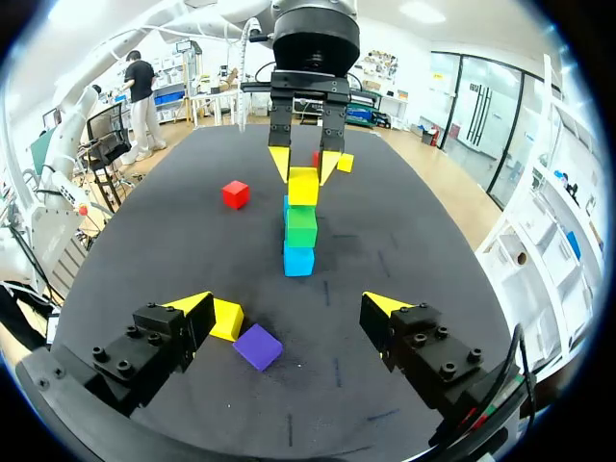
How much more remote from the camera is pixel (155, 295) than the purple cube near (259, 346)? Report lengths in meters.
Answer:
0.048 m
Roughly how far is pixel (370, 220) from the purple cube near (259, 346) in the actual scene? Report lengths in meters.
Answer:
0.244 m
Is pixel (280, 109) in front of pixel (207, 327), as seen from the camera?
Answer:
No
